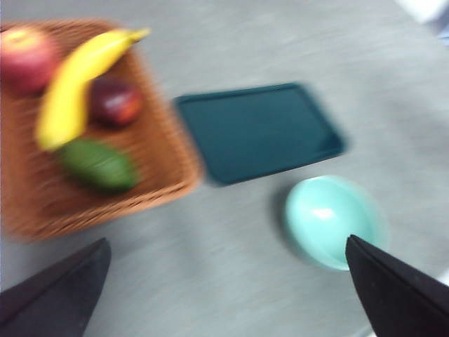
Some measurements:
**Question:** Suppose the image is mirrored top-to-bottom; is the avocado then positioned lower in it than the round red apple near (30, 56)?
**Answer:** No.

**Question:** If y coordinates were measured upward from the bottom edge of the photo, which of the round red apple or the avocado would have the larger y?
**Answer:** The round red apple.

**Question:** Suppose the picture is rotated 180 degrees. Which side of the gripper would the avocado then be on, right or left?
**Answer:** Right.

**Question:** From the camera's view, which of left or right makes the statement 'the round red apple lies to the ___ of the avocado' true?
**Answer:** Left.

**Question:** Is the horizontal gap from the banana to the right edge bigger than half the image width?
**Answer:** Yes.

